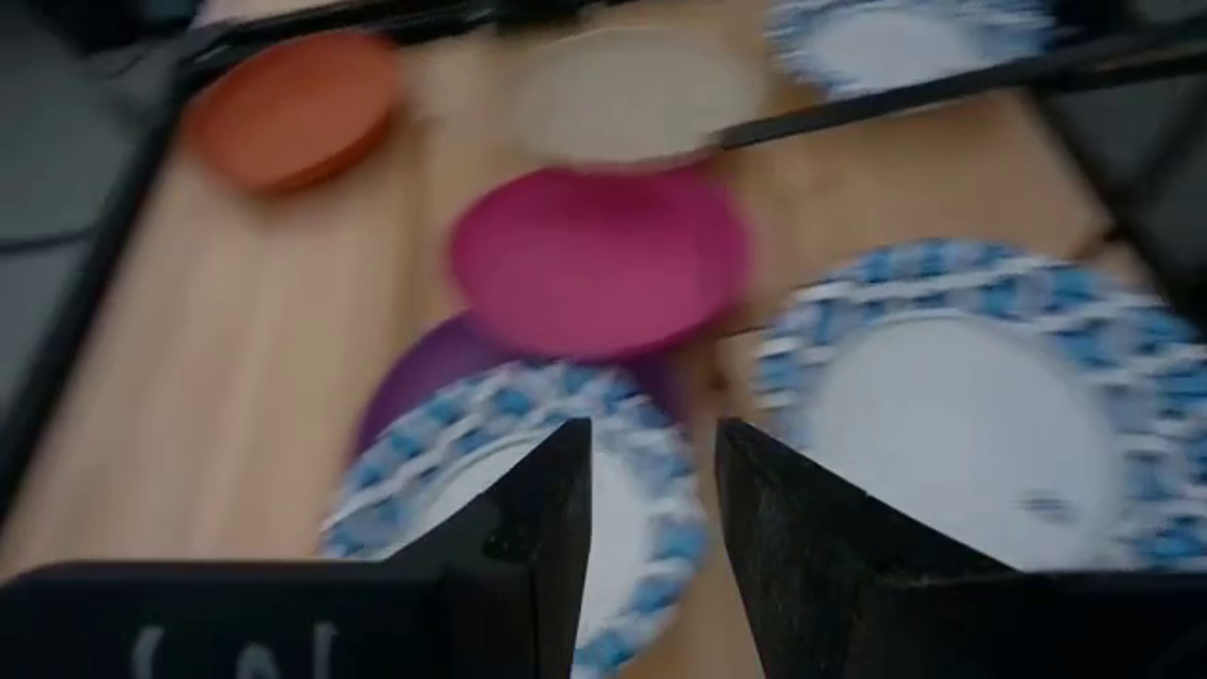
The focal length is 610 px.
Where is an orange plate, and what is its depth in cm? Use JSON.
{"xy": [287, 121], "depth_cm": 55.2}
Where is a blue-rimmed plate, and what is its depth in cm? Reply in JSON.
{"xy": [449, 446], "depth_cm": 34.6}
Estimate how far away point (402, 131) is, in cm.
53.8
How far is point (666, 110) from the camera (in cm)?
50.0
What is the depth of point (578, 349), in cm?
32.4
